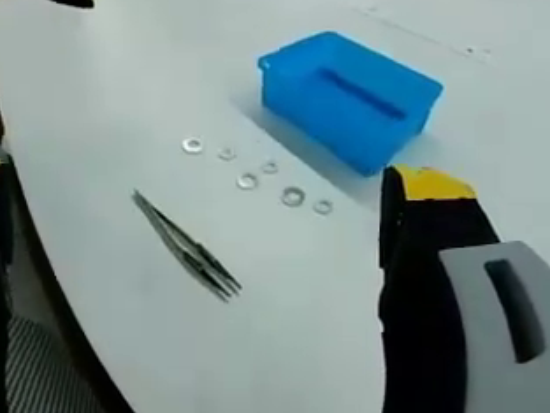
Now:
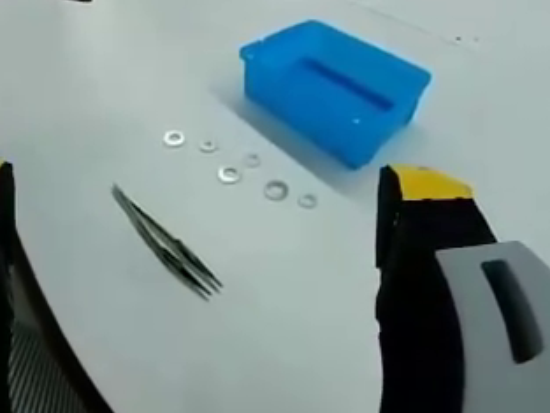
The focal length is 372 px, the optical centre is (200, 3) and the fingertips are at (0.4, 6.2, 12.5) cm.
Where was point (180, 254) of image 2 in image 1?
[201, 257]
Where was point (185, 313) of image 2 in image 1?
[203, 315]
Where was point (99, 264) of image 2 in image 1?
[119, 267]
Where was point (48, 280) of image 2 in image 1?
[68, 283]
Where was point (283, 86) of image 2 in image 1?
[301, 96]
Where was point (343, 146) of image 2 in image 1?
[358, 155]
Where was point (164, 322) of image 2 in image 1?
[184, 324]
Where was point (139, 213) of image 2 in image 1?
[161, 217]
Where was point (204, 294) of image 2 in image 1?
[224, 296]
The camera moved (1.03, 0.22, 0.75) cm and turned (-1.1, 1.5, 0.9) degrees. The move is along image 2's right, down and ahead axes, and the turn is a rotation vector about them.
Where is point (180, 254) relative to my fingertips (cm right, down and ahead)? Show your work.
Same point in image 1: (201, 257)
Lens distortion: too large to triangulate
Depth by eye ≈ 21.5 cm
Right of the camera ≈ -1.3 cm
Down from the camera ≈ 17.4 cm
Offset = (right, down, depth) - fingertips = (-1.3, 17.4, 21.5) - (0.4, 6.2, 12.5) = (-1.7, 11.2, 9.0) cm
Is that point where the fingertips would close? no
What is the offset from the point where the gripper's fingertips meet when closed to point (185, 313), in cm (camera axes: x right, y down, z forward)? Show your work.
Same point in image 1: (203, 315)
Lens distortion: too large to triangulate
Depth by eye ≈ 17.1 cm
Right of the camera ≈ -0.9 cm
Down from the camera ≈ 19.3 cm
Offset = (right, down, depth) - fingertips = (-0.9, 19.3, 17.1) - (0.4, 6.2, 12.5) = (-1.3, 13.1, 4.6) cm
Is that point where the fingertips would close? no
